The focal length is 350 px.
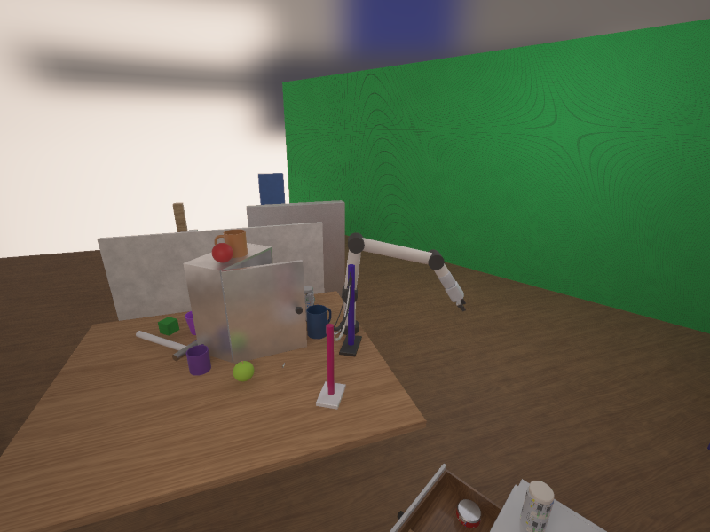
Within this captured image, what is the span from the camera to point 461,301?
56.53 inches

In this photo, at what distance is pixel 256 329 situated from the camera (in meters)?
1.22

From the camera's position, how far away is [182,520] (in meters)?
1.57

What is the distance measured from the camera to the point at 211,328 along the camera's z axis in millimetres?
1223

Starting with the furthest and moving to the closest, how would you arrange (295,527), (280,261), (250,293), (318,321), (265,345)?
1. (280,261)
2. (295,527)
3. (318,321)
4. (265,345)
5. (250,293)

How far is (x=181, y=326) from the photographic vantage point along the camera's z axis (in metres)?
1.47

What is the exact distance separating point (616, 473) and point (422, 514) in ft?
4.21

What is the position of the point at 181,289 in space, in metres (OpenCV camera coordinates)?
(-0.934, 0.127, 1.864)

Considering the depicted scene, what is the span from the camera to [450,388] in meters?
2.41

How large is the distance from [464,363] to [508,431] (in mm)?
662

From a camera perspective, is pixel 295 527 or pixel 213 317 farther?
pixel 295 527

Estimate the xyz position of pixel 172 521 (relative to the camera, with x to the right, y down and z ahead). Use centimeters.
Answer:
(-82.8, 116.2, 157.1)

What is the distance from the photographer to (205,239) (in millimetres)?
1817

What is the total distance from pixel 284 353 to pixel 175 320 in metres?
0.50

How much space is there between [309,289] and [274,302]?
272 mm

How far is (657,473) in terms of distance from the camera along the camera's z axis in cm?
181.9

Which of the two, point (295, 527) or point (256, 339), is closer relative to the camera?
point (256, 339)
